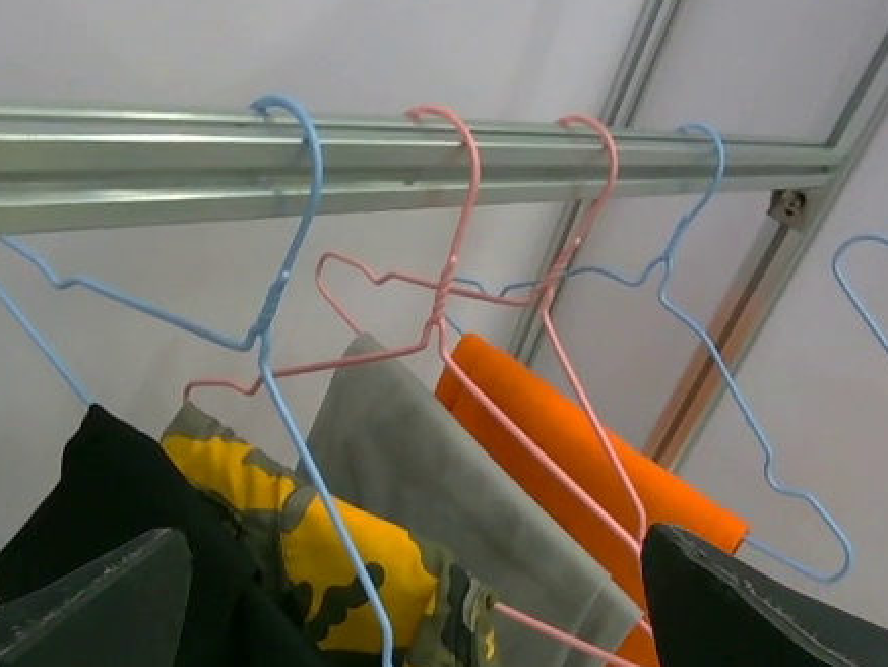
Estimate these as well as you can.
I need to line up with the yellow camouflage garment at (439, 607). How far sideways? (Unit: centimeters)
1.5 centimeters right
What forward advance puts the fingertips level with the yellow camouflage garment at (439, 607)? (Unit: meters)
0.112 meters
